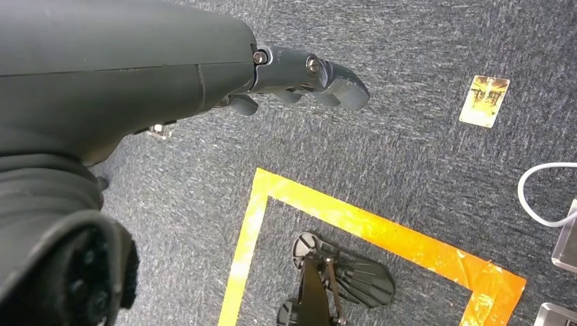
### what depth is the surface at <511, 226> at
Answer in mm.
468 mm

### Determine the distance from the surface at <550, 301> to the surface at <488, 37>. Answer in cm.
42.8 cm

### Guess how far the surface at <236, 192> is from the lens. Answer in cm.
73.5 cm

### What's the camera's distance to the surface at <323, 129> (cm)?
62.4 cm

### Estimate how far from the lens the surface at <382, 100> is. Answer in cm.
56.5 cm

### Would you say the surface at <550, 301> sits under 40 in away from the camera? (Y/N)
Y

